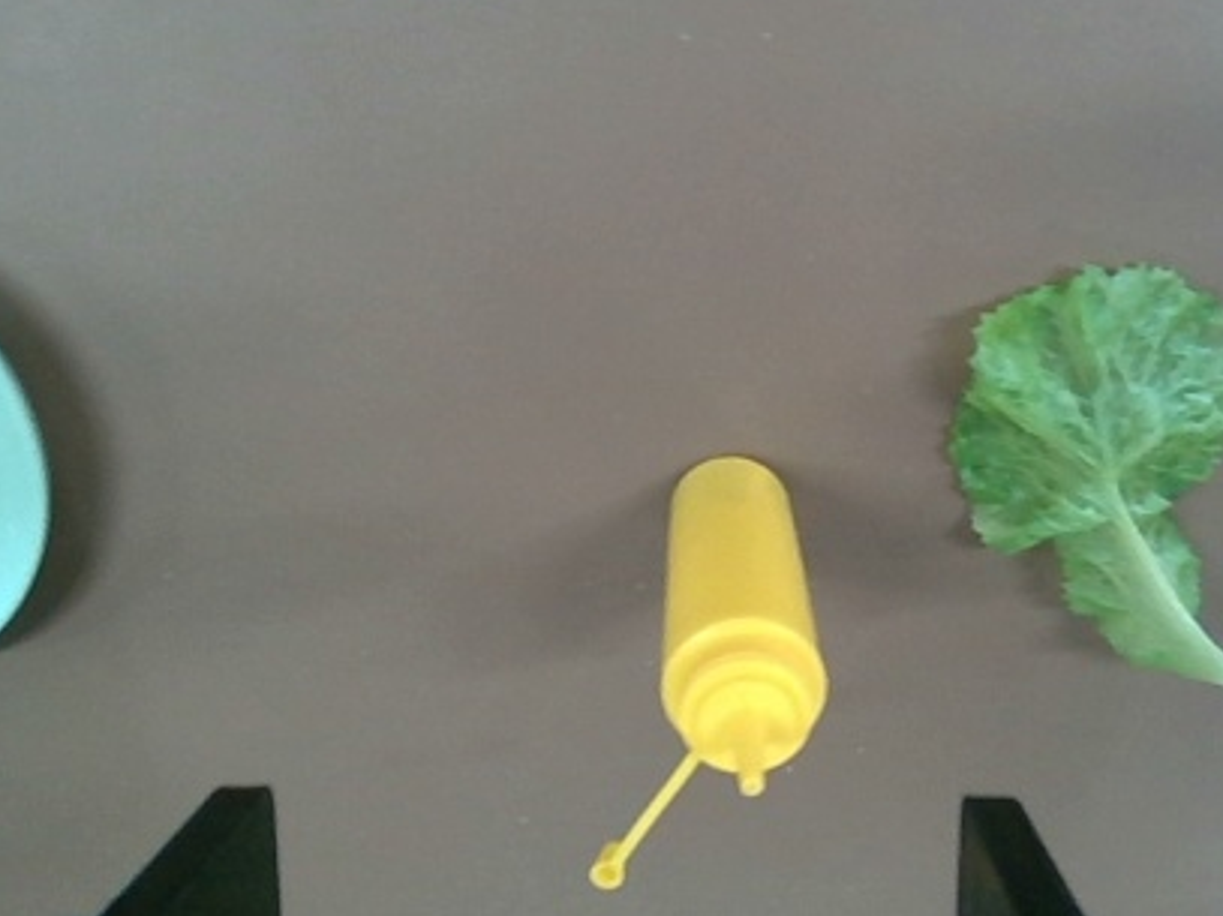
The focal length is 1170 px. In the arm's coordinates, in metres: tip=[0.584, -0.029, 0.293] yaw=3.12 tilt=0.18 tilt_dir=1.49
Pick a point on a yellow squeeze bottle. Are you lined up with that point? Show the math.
Yellow squeeze bottle: at (746, 686)
Where the gripper would land: (675, 329)
Offset right in the picture ≈ 0.022 m
Offset up in the picture ≈ -0.070 m
Picture right, in the arm's axes = (cos(yaw), sin(yaw)) = (cos(3.12), sin(3.12)) = (-1.000, 0.022)
Picture up, in the arm's axes = (-sin(yaw), cos(yaw)) = (-0.022, -1.000)
Move = offset right * picture right + offset up * picture up = 0.022 * (-1.000, 0.022) + (-0.070) * (-0.022, -1.000) = (-0.020, 0.070) m
Goal = tip + move = (0.584, -0.029) + (-0.020, 0.070) = (0.564, 0.041) m
Length of the move = sqrt((-0.020)^2 + 0.070^2) = 0.073 m
Lined up (within 0.02 m)? 0.073 >= 0.02, so no
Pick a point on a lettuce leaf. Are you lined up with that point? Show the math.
Lettuce leaf: at (1101, 406)
Where the gripper would land: (675, 329)
Offset right in the picture ≈ 0.160 m
Offset up in the picture ≈ -0.029 m
Picture right, in the arm's axes = (cos(yaw), sin(yaw)) = (cos(3.12), sin(3.12)) = (-1.000, 0.022)
Picture up, in the arm's axes = (-sin(yaw), cos(yaw)) = (-0.022, -1.000)
Move = offset right * picture right + offset up * picture up = 0.160 * (-1.000, 0.022) + (-0.029) * (-0.022, -1.000) = (-0.159, 0.033) m
Goal = tip + move = (0.584, -0.029) + (-0.159, 0.033) = (0.425, 0.004) m
Length of the move = sqrt((-0.159)^2 + 0.033^2) = 0.162 m
Lined up (within 0.02 m)? 0.162 >= 0.02, so no
